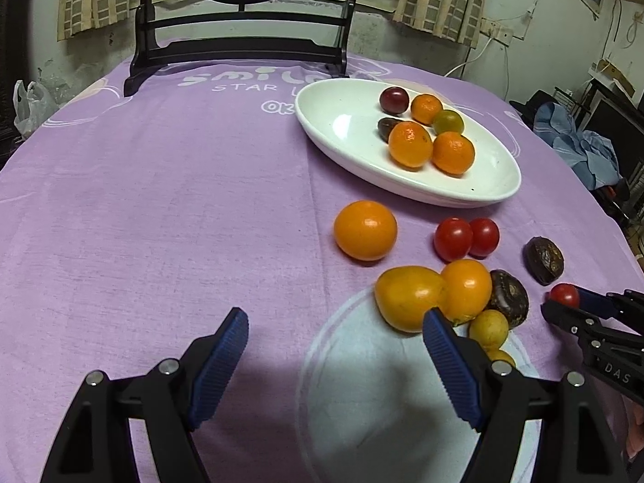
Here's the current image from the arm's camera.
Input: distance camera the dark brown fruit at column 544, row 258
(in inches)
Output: 7.5
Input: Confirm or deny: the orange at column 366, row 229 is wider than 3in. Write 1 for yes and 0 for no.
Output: 0
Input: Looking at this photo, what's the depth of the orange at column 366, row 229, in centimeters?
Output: 16.0
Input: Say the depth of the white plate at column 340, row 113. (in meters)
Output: 0.307
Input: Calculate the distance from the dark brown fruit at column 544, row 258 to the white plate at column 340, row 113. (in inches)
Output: 10.3
